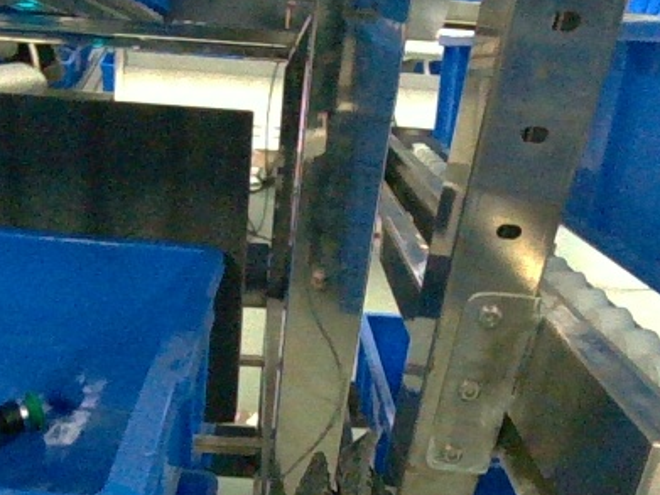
300 mm: is point (431, 429) farther than that from the camera? Answer in JSON.
Answer: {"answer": true}
How far are point (608, 484) and point (532, 198) from each other, in mm? Answer in JSON.
Answer: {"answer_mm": 138}
Depth reading at point (78, 399), in mm? Answer in JSON.
Answer: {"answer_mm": 586}
Need the farther of point (566, 181) and point (608, 484) from the camera. Answer in JSON.
Answer: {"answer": "point (566, 181)"}
Estimate the camera's range to point (532, 198). Measure in mm. Answer in JSON.
Answer: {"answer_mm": 344}
If I drew a straight line from point (643, 51) to point (78, 399), how long would it be, in mm? Answer in JSON.
Answer: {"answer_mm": 531}
